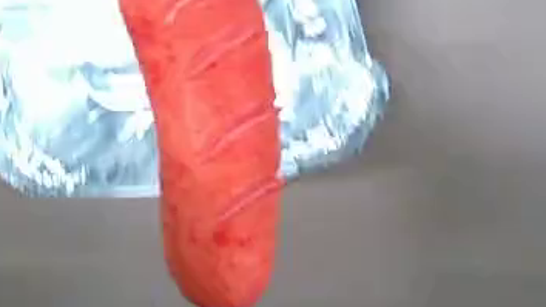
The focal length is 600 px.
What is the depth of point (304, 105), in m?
0.24
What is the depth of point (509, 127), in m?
0.25
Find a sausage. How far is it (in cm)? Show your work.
Location: (202, 85)
Edge pixels: (149, 98), (271, 72)
Size in pixels = √((271 - 149)² + (98 - 72)²) = 125 px
True size ≈ 2.4 cm
Depth = focal length · true size / size in pixels = 600 · 2.4 / 125 = 11.5 cm
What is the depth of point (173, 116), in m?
0.12
